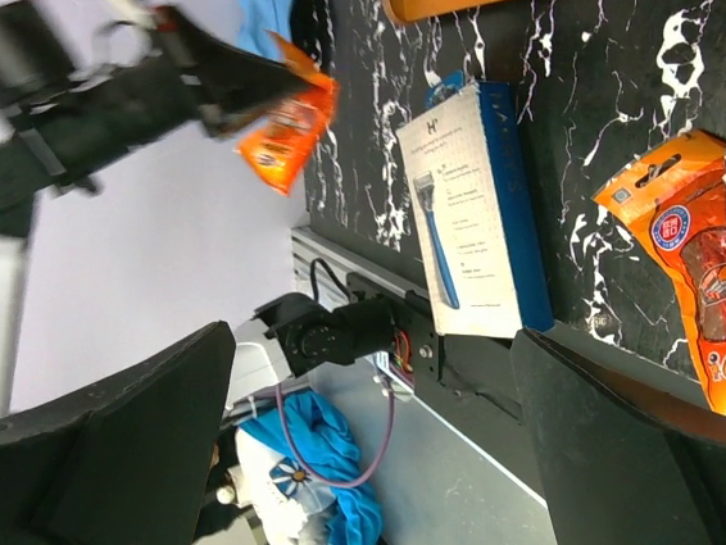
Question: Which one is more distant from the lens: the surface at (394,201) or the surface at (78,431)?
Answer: It's the surface at (394,201).

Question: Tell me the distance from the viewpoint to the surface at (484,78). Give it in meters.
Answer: That's 0.390 m.

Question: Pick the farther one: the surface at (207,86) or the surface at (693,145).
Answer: The surface at (207,86).

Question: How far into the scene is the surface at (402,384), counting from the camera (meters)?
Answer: Roughly 0.602 m from the viewpoint.

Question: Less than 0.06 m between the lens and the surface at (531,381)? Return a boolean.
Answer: False

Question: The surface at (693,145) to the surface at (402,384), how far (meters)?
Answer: 0.419 m or so.

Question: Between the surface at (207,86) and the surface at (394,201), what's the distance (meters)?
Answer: ~0.229 m

